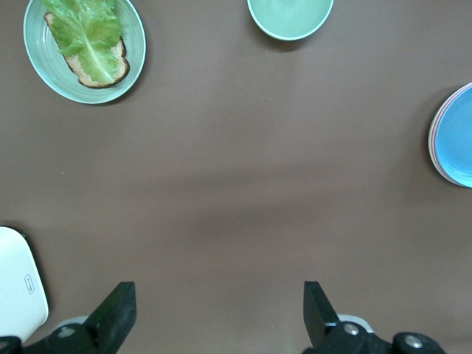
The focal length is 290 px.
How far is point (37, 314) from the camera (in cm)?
56.6
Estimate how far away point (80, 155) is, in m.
0.539
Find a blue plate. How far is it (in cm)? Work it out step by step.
Pixel: (453, 136)
Endpoints: (452, 99), (452, 181)
Size in pixels = 181 − 99 = 82 px
Real size ≈ 14.9 cm
Distance from the camera = focal length × real size ÷ size in pixels = 290 × 14.9 ÷ 82 = 52.7 cm
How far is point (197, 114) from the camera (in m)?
0.523
